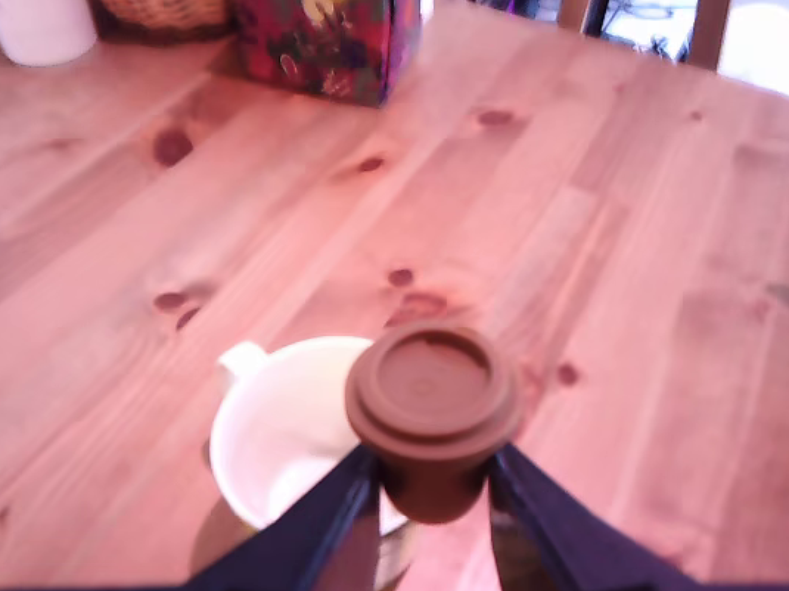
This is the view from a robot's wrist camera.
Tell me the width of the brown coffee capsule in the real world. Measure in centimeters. 2.7 cm.
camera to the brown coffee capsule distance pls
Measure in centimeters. 11.1 cm.
